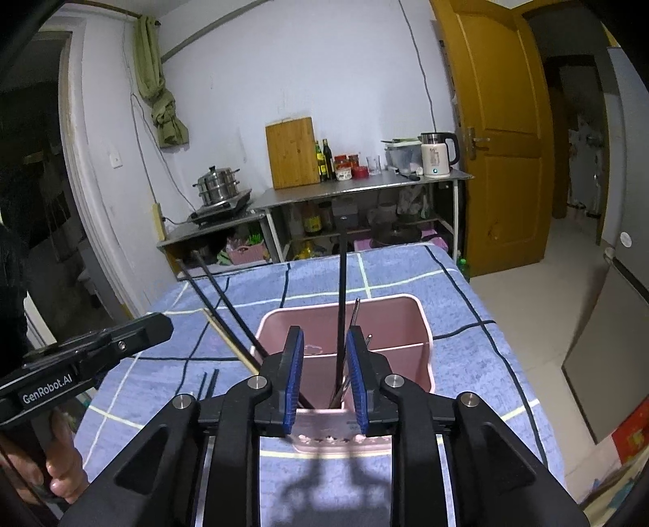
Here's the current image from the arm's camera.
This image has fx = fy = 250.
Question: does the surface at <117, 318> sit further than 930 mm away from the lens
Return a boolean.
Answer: true

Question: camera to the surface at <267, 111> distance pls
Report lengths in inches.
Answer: approximately 52.5 in

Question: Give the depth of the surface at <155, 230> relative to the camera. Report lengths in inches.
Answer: approximately 49.4 in

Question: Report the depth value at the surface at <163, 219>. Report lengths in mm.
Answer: approximately 1286 mm

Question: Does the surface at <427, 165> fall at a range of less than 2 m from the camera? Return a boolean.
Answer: true

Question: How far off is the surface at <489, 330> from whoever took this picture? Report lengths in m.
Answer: approximately 0.302 m

